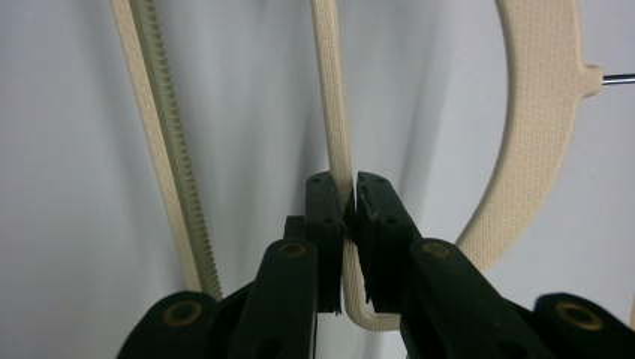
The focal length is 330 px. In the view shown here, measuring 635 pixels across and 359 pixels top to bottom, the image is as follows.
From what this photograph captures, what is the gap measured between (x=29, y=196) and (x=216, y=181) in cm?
6.1

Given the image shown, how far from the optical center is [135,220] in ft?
0.40

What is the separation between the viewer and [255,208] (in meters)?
0.14

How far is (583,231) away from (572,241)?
0.01 meters

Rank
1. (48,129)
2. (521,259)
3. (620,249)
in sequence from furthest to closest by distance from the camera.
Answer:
(620,249) → (521,259) → (48,129)

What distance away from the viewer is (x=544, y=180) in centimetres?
8.5

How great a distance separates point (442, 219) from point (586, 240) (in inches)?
5.86

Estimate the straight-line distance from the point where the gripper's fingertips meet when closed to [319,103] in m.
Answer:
0.06

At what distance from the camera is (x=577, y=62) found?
78 mm

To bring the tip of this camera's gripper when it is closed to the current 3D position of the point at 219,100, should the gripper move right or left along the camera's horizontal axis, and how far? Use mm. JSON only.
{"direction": "left", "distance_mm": 48}

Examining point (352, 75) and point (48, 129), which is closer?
point (48, 129)

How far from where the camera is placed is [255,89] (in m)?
0.14

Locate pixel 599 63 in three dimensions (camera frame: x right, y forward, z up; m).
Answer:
(0.205, 0.235, 0.084)

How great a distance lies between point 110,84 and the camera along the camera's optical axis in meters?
0.12

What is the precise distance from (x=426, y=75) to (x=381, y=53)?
1.18 inches

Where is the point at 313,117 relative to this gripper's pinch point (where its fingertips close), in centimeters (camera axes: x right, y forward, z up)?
(-1.0, 3.7, 3.5)

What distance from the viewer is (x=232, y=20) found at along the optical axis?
0.429 feet

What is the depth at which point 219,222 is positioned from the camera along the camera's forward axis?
136 mm

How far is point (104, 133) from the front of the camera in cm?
11.6

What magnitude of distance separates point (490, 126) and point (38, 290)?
0.23 metres

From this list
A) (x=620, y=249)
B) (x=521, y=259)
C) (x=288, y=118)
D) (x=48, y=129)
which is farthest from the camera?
(x=620, y=249)

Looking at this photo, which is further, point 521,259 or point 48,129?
point 521,259

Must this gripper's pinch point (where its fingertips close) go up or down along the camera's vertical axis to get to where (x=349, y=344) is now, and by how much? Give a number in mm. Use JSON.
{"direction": "down", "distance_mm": 79}

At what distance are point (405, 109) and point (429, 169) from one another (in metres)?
0.04

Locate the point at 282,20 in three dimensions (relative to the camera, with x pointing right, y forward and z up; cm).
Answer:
(-1.5, 13.9, 6.8)

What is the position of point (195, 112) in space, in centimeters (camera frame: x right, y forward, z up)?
(-4.8, 12.9, 2.6)

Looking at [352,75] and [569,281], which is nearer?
[352,75]
